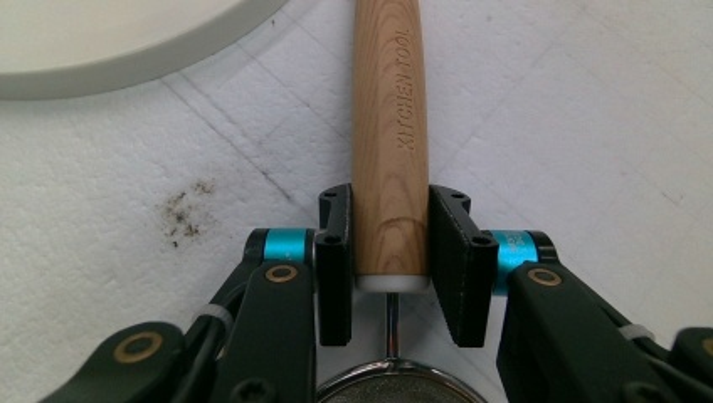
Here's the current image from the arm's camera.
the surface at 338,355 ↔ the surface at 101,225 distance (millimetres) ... 76
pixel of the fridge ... Can't see any fridge
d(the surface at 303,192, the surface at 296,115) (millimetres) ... 26
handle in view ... 1
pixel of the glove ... No glove in view
